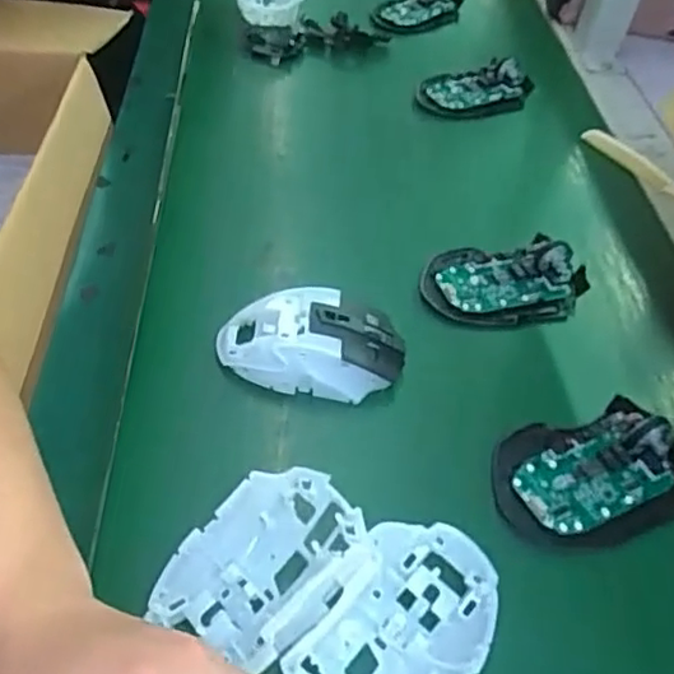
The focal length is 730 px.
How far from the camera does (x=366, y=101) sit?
72.2 cm

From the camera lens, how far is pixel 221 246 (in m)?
0.813

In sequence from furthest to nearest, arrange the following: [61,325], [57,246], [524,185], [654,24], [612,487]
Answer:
1. [654,24]
2. [524,185]
3. [57,246]
4. [61,325]
5. [612,487]

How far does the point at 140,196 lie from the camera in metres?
0.573

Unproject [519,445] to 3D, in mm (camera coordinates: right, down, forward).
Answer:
(101, 60, 456)

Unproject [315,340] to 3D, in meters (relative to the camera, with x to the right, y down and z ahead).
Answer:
(-0.016, 0.001, 0.455)

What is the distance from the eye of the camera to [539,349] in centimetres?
54.8

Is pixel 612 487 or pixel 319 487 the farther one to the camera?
pixel 612 487

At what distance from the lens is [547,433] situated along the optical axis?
1.531ft

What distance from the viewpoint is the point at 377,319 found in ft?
1.576

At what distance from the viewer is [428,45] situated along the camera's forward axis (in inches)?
30.97

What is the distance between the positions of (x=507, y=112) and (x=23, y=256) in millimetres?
478

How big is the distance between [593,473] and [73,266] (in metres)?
0.362

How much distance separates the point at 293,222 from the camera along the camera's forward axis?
0.787 meters

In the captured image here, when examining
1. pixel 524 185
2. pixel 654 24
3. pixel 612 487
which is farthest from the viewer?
pixel 654 24

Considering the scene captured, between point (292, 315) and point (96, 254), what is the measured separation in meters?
0.164

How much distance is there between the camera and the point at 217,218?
80.1 cm

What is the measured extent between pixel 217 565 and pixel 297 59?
547mm

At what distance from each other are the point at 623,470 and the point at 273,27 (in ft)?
1.844

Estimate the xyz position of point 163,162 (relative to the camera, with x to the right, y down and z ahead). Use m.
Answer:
(-0.152, -0.154, 0.614)

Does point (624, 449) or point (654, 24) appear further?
point (654, 24)

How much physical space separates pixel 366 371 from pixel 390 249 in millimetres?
332

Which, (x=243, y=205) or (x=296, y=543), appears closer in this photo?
(x=296, y=543)
